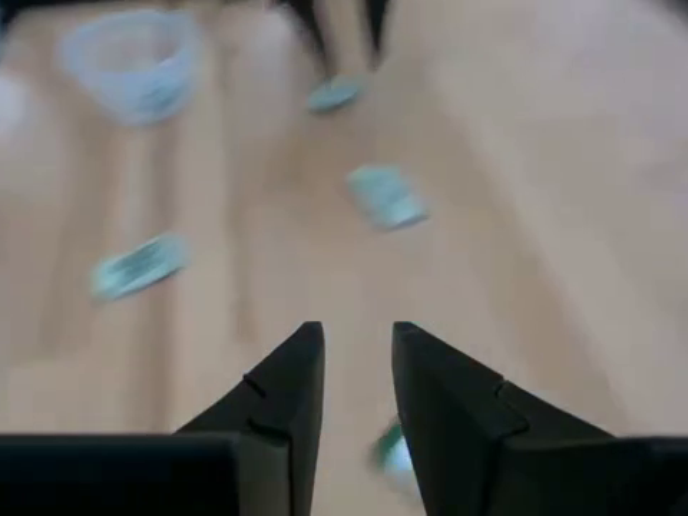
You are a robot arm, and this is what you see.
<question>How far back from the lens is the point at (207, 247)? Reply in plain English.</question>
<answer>The estimated depth of the point at (207, 247) from the camera is 30.1 centimeters.</answer>
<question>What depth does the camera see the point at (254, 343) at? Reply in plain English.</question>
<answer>From the viewpoint of this photo, the point at (254, 343) is 26.0 centimeters away.</answer>
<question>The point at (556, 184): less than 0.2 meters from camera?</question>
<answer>nope</answer>
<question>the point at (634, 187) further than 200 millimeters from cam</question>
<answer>yep</answer>
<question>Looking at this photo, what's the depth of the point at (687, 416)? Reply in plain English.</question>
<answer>Along the camera's viewing axis, the point at (687, 416) is 24.6 centimeters out.</answer>
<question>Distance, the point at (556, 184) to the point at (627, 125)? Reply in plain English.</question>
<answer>The point at (556, 184) and the point at (627, 125) are 10.4 centimeters apart.</answer>
